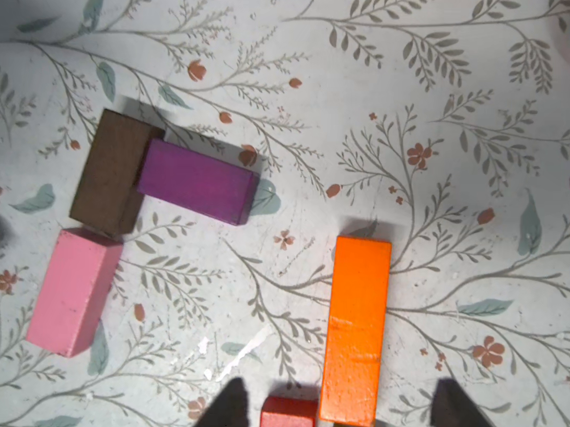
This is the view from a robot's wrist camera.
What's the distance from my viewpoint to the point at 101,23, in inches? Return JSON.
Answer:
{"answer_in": 9.0}
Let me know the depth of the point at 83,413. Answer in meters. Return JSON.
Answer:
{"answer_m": 0.230}
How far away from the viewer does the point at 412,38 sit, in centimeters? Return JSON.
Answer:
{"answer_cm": 18.7}
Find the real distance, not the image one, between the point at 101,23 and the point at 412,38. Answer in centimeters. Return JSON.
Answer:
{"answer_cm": 18.4}
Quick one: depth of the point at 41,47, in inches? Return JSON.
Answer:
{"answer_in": 9.3}
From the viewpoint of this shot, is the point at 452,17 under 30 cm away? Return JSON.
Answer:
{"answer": true}
